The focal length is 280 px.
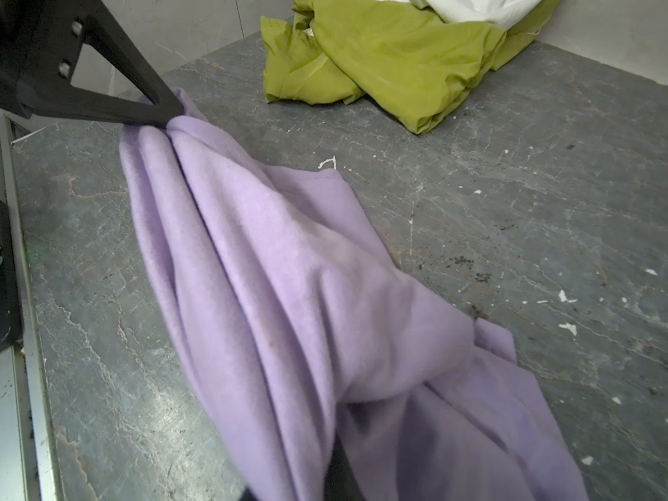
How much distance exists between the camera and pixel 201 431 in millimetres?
191

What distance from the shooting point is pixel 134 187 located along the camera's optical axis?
0.138 metres

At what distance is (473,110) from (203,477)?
441mm

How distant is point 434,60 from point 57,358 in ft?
1.511

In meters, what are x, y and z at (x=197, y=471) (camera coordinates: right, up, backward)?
(-0.092, -0.139, -0.179)

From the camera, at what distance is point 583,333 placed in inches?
9.08

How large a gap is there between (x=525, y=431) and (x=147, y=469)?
0.772 ft

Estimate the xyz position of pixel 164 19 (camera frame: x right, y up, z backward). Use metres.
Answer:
(-0.303, 0.385, -0.467)

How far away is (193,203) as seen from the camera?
0.123 m

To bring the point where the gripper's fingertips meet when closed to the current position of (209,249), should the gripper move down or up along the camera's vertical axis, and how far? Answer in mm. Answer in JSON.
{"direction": "up", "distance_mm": 50}

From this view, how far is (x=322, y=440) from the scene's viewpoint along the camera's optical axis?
7.6 cm

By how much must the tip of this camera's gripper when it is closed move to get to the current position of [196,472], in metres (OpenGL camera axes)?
(-0.081, -0.089, -0.085)

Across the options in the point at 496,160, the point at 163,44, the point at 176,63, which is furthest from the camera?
the point at 176,63

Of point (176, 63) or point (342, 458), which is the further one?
point (176, 63)

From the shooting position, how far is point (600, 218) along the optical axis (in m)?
0.284

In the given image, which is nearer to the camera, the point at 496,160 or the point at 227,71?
the point at 496,160

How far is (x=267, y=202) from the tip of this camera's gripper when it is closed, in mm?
77

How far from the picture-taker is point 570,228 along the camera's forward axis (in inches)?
10.95

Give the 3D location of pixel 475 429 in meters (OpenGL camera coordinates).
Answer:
(0.076, -0.092, -0.164)

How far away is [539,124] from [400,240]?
0.229 meters

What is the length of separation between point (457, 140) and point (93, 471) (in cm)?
43.5

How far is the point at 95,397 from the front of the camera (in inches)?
7.82

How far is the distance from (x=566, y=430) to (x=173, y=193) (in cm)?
26.9

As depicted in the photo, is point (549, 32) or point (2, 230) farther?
point (549, 32)

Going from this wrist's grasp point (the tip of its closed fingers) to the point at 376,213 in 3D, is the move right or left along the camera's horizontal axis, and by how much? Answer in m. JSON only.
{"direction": "right", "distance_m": 0.052}

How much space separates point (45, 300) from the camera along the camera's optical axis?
23.8 centimetres

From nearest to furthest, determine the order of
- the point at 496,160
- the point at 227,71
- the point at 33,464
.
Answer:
the point at 33,464, the point at 496,160, the point at 227,71
